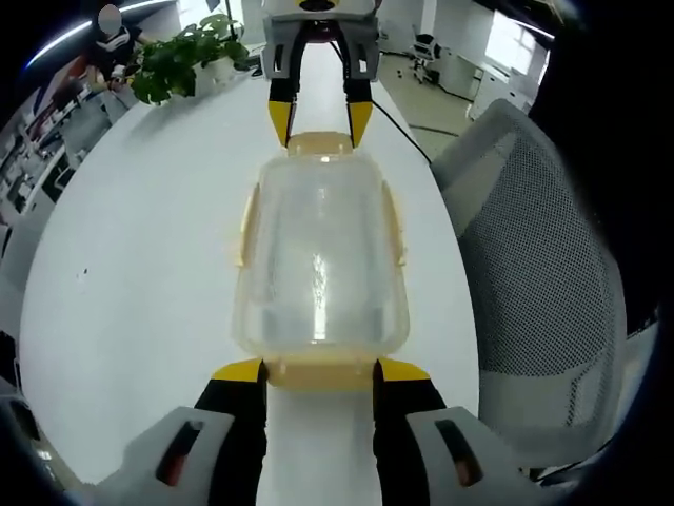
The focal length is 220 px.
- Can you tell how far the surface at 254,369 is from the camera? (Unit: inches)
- About 4 inches.
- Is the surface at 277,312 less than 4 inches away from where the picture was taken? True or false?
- False.
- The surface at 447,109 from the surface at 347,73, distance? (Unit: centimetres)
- About 297 centimetres.
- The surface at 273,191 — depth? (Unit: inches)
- About 8 inches.
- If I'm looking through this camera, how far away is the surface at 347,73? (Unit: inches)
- About 6 inches.
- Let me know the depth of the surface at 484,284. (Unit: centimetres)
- About 24 centimetres.
